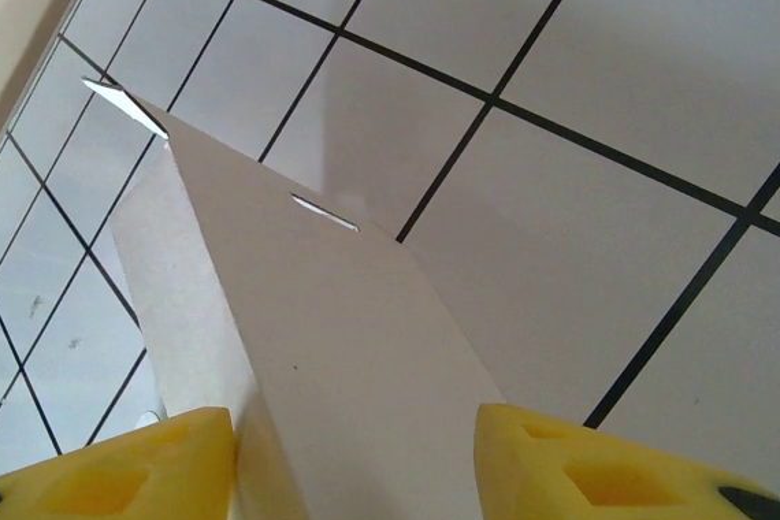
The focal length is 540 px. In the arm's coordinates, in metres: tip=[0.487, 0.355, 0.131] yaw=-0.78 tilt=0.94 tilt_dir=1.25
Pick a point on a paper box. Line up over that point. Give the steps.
Paper box: at (285, 312)
Where the gripper would land: (382, 434)
Offset right in the image ≈ -0.019 m
Offset up in the image ≈ 0.023 m
Image right, in the arm's axes = (cos(yaw), sin(yaw)) = (cos(-0.78), sin(-0.78)) = (0.711, -0.703)
Image up, in the arm's axes = (-sin(yaw), cos(yaw)) = (0.703, 0.711)
Move = offset right × image right + offset up × image up = -0.019 × (0.711, -0.703) + 0.023 × (0.703, 0.711) = (0.003, 0.030) m
New position = tip + move = (0.487, 0.355) + (0.003, 0.030) = (0.490, 0.385) m
Distance to move = √(0.003² + 0.030²) = 0.030 m
Lined up already (within 0.02 m)? 0.030 ≥ 0.02, so no
